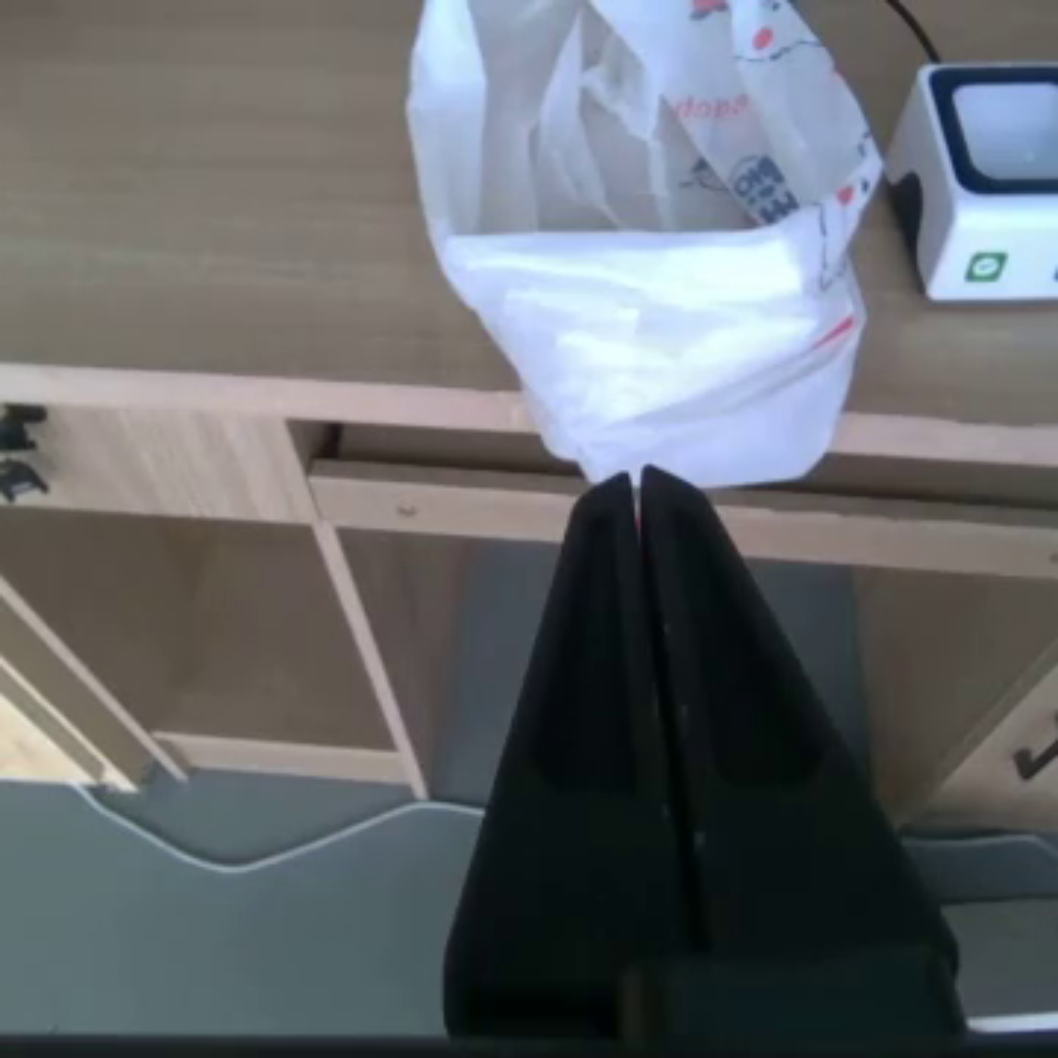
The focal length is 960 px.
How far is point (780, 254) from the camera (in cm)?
34.3
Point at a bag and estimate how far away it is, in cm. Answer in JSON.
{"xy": [648, 265], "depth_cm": 35.7}
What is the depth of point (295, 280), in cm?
47.5
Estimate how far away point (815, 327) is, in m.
0.363
